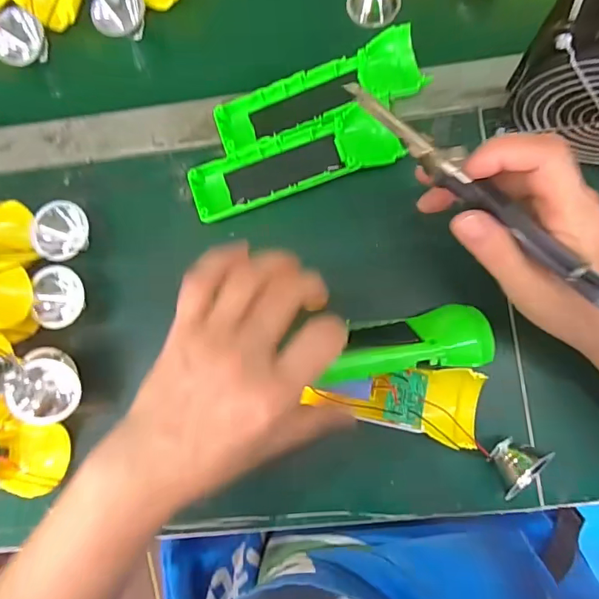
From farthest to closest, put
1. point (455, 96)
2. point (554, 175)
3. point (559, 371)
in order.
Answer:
point (455, 96) → point (559, 371) → point (554, 175)

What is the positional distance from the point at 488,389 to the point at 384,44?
272 mm

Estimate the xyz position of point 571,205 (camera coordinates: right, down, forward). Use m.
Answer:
(0.134, -0.046, 0.218)

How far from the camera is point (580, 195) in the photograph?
0.714 ft

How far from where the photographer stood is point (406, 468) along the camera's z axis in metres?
0.325

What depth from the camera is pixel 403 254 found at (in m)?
0.344

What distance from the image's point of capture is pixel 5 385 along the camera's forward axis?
29.6 centimetres

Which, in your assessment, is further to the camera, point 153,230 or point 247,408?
point 153,230

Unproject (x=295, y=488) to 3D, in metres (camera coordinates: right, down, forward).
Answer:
(-0.003, 0.137, 0.326)

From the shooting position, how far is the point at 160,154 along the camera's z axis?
1.213ft

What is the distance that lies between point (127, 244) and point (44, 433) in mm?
161

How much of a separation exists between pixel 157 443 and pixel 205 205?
186 mm

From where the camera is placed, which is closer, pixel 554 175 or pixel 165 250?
pixel 554 175

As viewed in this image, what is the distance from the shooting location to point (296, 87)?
35.1cm

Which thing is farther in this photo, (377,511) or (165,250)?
(165,250)

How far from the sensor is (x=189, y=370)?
23.3cm

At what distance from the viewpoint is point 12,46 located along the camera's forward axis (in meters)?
0.380

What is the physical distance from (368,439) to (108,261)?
24.6 centimetres

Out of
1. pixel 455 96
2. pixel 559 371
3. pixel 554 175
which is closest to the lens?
pixel 554 175

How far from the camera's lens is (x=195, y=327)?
235mm

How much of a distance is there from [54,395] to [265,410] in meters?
0.183

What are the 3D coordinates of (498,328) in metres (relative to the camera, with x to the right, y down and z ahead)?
(0.147, 0.021, 0.330)

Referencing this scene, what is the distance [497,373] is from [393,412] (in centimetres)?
9.0
